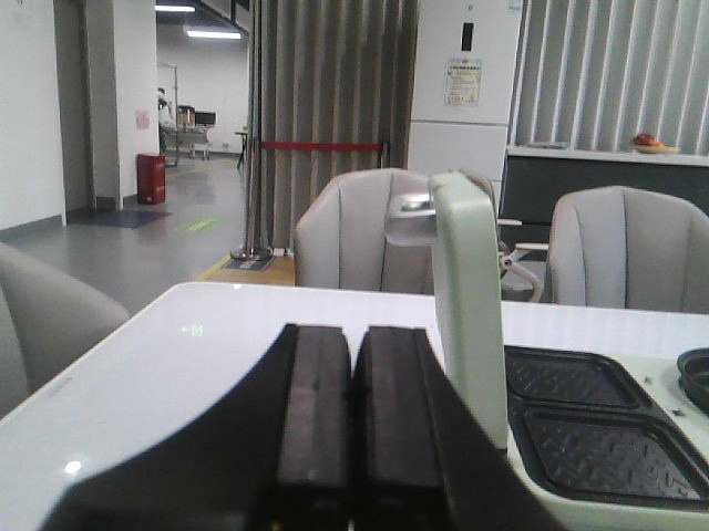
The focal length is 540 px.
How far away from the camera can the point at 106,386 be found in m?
0.585

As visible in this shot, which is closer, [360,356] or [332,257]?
[360,356]

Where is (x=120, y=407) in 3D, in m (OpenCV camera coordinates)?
(-0.232, 0.163, 0.544)

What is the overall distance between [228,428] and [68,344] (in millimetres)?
753

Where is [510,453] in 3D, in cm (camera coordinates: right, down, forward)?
(11.3, 15.4, 40.3)

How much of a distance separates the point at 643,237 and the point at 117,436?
1.319 metres

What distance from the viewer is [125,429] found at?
1.668ft

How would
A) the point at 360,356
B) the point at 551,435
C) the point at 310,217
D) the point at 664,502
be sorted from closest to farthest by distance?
the point at 360,356, the point at 664,502, the point at 551,435, the point at 310,217

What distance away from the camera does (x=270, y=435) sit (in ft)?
0.255

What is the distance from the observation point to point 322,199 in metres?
1.501

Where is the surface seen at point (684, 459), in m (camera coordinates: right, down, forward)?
(0.243, 0.160, 0.407)

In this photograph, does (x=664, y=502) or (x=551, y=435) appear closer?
(x=664, y=502)

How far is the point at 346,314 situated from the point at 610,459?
1.574 ft

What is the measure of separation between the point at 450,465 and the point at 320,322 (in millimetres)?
738

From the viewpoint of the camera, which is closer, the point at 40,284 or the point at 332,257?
the point at 40,284

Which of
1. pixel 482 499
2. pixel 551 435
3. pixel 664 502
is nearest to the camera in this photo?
pixel 482 499

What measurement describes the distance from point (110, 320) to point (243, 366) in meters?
0.243

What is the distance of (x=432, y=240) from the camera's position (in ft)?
1.253

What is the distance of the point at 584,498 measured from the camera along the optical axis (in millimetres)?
356

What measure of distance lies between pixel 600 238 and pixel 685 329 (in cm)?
56.2

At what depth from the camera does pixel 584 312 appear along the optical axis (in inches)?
36.05

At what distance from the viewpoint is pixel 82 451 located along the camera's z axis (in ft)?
1.549

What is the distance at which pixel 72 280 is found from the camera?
769 mm
